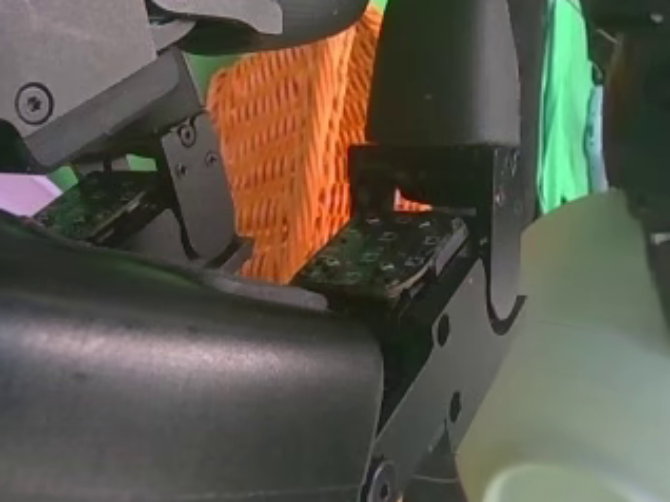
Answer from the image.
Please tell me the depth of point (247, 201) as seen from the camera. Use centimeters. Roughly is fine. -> 38cm.
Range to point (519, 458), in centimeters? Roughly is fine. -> 29cm.
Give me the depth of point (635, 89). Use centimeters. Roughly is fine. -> 27cm.
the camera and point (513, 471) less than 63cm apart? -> Yes.
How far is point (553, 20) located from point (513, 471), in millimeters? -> 965mm.
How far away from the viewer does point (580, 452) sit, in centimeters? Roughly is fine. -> 27cm.
